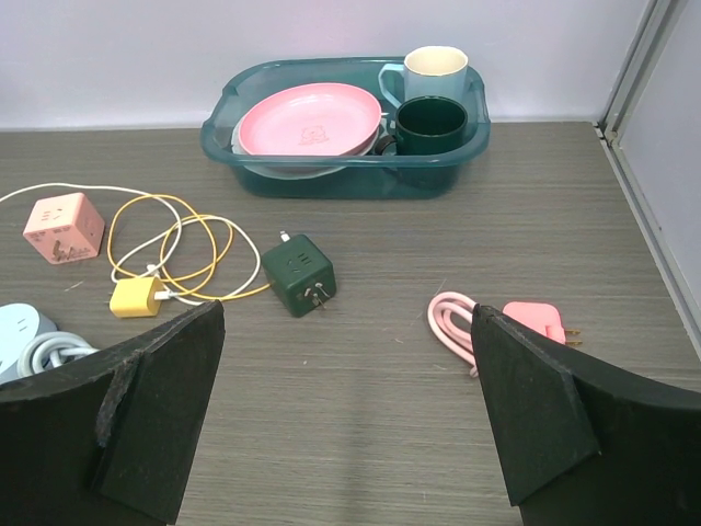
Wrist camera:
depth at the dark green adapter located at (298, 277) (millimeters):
420
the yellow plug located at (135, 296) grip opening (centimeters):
4.6
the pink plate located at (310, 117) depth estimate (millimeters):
626
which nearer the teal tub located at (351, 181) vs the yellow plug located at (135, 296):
yellow plug
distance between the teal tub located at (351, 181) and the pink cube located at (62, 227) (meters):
0.343
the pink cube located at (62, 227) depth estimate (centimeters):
49.3
